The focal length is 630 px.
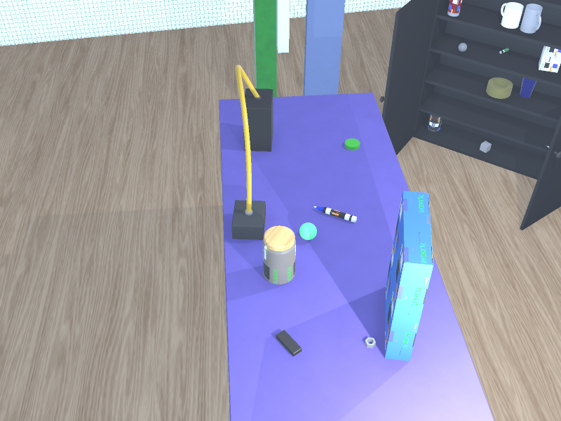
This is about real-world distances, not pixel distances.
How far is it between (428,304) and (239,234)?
1.553ft

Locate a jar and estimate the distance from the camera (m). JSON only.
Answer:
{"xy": [279, 255], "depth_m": 1.370}

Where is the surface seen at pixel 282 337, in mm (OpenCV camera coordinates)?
(4, 267, 1320)

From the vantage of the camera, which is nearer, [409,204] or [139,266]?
[409,204]

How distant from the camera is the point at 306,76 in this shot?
9.497 feet

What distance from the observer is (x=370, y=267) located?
4.864 ft

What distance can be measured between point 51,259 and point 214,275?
0.70 m

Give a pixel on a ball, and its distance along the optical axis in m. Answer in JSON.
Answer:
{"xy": [308, 231], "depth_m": 1.520}

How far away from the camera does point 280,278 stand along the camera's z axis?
1421 millimetres

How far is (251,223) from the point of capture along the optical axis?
4.998 feet

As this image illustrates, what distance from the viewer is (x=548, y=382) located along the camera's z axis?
2.24m

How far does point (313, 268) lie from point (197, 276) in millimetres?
1206

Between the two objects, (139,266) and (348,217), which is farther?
(139,266)

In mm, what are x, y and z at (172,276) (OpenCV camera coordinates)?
(-445, 271, 2602)

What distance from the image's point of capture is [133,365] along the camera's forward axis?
2285 millimetres

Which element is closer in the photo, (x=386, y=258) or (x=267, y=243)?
(x=267, y=243)

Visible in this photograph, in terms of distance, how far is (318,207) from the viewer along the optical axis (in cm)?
162.0

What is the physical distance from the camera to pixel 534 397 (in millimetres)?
2196

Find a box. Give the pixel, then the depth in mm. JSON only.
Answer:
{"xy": [408, 275], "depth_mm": 1121}

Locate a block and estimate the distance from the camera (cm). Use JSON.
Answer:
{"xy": [288, 342], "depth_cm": 131.1}

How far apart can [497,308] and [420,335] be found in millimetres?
1279
